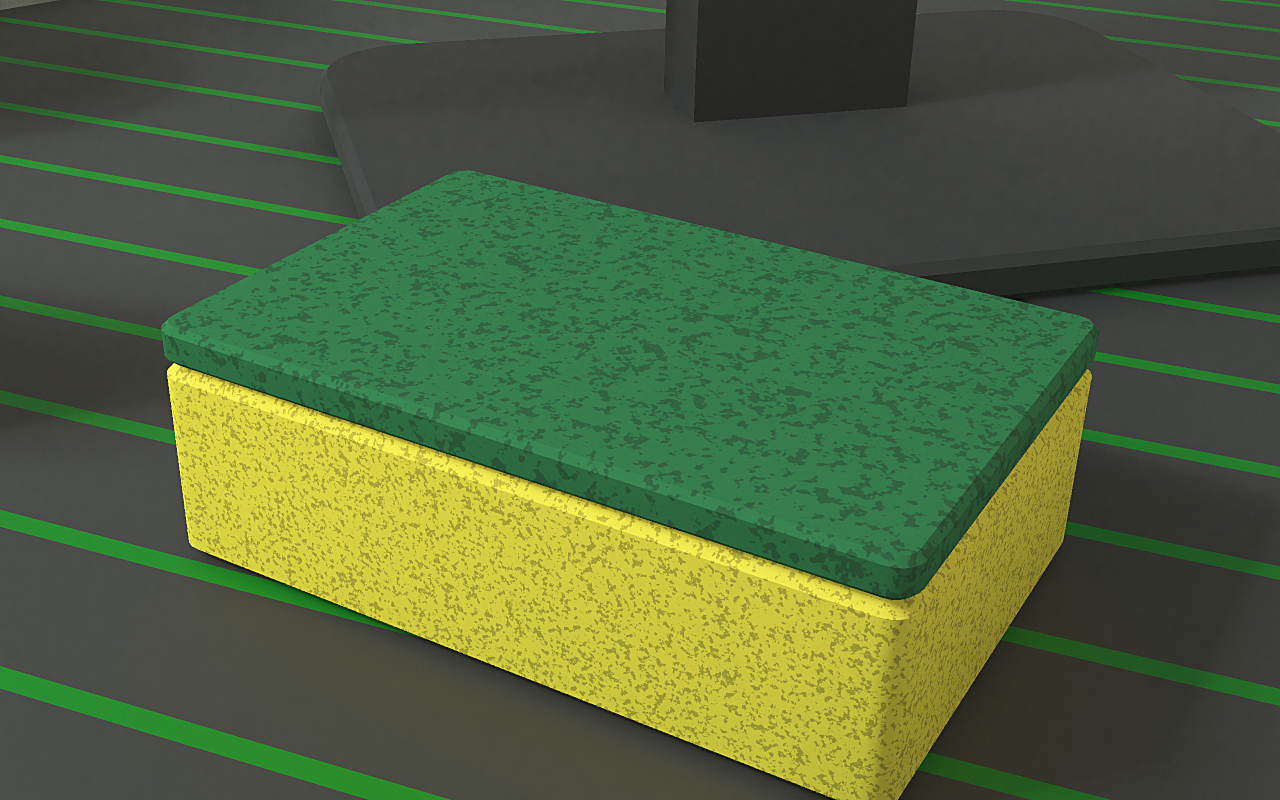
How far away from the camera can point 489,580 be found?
21.5 cm

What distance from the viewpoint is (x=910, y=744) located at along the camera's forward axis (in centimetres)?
19.9

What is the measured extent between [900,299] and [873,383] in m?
0.027

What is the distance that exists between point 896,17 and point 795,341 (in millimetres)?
190

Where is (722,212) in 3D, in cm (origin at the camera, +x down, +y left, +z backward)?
(-3.9, -1.7, -34.3)

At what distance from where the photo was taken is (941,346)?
0.228m

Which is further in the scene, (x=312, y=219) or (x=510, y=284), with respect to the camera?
(x=312, y=219)

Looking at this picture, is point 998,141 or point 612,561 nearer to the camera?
point 612,561

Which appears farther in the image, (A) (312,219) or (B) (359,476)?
(A) (312,219)

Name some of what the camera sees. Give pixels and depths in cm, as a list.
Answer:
- sponge [643, 464]: 19.8 cm

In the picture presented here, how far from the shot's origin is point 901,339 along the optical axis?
0.752ft

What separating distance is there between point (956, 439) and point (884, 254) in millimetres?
126

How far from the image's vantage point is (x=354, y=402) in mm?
214

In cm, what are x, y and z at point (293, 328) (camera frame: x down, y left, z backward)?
(-1.0, 4.8, -22.8)

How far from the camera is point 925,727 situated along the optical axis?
20.3 centimetres

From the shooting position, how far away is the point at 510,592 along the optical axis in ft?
0.702

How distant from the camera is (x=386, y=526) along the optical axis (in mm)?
221
